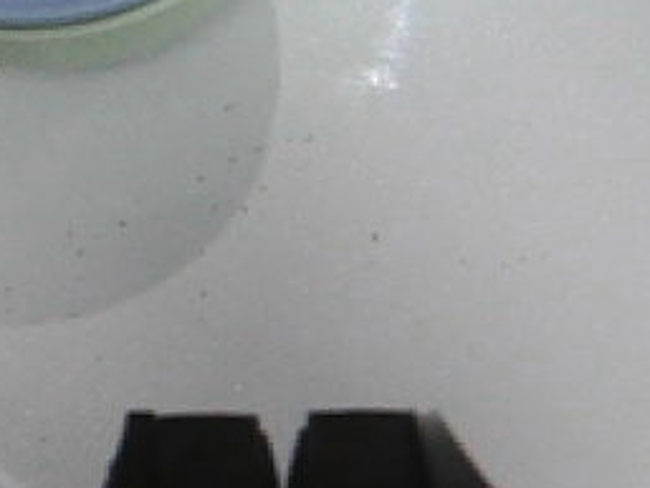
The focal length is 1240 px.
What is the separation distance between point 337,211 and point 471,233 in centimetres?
3.5

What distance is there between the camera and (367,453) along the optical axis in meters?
0.106

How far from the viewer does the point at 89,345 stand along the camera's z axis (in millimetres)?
313

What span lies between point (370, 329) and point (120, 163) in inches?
3.13

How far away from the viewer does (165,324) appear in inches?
12.41

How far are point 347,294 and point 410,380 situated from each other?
0.027 metres

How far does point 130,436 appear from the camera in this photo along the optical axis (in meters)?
0.107

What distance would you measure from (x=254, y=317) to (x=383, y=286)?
3.4 centimetres

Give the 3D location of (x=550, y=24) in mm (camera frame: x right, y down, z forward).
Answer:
(62, -61, 347)

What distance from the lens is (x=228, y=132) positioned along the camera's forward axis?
0.333m

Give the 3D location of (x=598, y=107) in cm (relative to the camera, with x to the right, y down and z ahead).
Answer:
(7.4, -3.7, 34.0)

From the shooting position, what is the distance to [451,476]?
0.102m

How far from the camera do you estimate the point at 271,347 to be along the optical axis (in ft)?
1.032

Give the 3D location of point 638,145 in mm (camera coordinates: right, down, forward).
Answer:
(83, -27, 337)

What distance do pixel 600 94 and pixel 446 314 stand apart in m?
0.076

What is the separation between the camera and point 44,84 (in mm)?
335

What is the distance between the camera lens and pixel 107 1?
0.879ft
